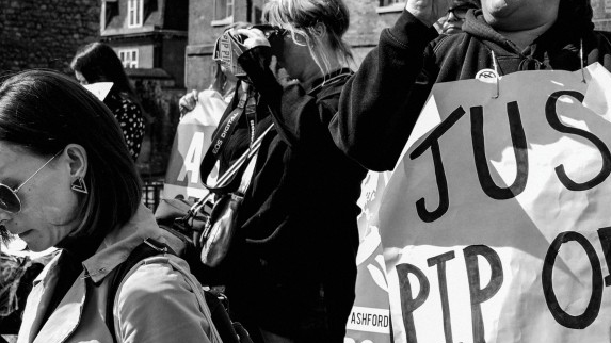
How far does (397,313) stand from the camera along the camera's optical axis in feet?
7.94

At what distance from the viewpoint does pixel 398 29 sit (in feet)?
8.56

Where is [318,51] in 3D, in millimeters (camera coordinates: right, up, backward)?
(44, 422, -3796)

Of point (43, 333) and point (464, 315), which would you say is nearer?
point (43, 333)

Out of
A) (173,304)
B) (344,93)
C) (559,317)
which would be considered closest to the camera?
(173,304)

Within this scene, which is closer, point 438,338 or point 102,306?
point 102,306

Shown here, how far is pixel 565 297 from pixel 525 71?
538 mm

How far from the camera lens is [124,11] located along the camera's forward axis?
148ft

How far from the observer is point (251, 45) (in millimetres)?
3510

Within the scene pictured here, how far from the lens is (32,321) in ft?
6.23

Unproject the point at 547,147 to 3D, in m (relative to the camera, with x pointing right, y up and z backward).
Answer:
(0.53, 0.05, -2.42)

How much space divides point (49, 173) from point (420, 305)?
95cm

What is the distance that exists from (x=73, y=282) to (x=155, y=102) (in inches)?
1339

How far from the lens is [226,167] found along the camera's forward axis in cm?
395

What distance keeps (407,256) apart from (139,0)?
139 ft

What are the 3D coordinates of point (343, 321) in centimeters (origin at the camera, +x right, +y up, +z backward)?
(13, -52, -374)

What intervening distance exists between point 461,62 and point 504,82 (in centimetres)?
22

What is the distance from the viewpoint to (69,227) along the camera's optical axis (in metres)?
1.87

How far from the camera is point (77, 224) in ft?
6.13

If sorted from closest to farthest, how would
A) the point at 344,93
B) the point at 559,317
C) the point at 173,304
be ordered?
the point at 173,304, the point at 559,317, the point at 344,93

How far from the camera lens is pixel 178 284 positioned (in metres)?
1.76

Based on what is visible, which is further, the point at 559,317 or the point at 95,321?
the point at 559,317

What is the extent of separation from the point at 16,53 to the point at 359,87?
2589 centimetres
